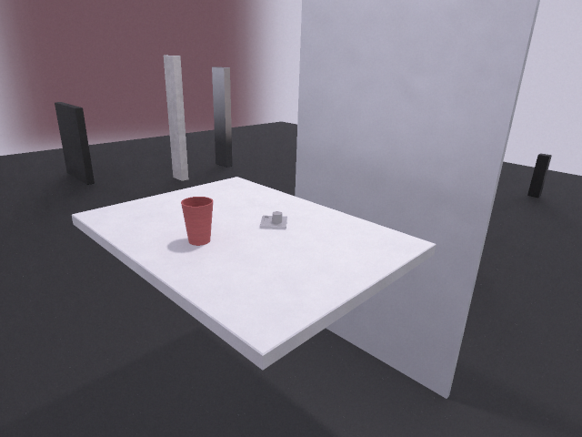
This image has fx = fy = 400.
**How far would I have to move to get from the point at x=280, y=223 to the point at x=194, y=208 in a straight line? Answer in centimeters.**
23.7 cm

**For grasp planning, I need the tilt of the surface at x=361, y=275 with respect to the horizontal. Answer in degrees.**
0°

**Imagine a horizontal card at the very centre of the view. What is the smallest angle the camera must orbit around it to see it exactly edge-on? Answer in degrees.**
22°

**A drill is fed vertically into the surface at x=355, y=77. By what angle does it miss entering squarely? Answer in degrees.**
90°

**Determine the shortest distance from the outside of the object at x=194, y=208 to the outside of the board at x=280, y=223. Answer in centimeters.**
12.8 cm

